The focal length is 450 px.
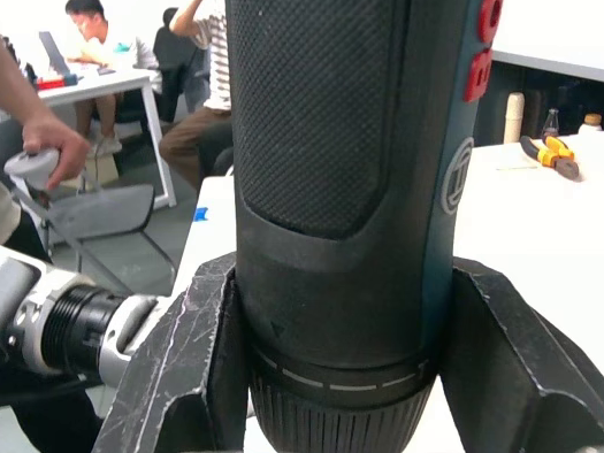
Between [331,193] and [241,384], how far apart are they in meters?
0.038

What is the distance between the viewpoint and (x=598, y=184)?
1.924 ft

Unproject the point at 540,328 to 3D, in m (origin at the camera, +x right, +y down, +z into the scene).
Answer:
(0.035, 0.015, 0.065)

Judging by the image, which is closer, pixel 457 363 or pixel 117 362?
pixel 457 363

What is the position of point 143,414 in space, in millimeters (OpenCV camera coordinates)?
(-20, 24, 57)

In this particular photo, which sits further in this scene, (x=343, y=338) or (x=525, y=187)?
(x=525, y=187)

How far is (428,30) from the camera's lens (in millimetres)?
53

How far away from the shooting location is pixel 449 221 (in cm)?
6.7

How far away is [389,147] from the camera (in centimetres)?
5.7

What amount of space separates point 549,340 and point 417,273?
0.82 inches

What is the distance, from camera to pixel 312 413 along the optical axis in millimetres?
79

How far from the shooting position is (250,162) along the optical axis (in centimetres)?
6.4

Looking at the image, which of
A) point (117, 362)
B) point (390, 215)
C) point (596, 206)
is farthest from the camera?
point (596, 206)

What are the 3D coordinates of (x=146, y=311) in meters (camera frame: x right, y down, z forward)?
(-0.094, 0.051, 0.275)

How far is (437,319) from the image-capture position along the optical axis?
7.7 cm

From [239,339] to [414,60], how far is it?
52 millimetres

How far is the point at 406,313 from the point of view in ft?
0.227

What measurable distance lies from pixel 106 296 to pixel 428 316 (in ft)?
0.840

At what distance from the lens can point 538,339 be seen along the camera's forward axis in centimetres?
6.4

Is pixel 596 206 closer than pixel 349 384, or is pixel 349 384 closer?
pixel 349 384

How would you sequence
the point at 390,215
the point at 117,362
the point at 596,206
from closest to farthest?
the point at 390,215
the point at 117,362
the point at 596,206

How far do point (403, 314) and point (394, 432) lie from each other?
29mm
